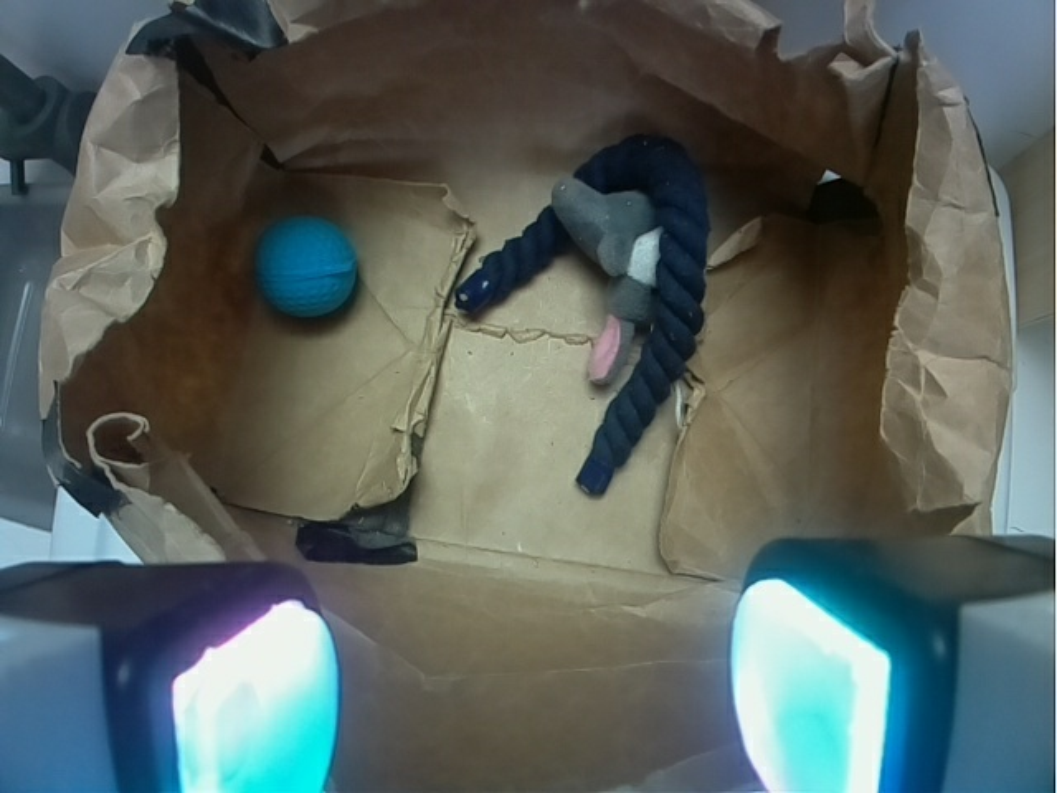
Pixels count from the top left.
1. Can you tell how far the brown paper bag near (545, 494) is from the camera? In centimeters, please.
Around 22.6 centimeters.
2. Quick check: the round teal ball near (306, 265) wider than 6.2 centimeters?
Nope.
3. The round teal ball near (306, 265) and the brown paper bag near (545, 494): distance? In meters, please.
Around 0.131 meters.
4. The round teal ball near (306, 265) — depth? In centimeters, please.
Around 20.7 centimeters.
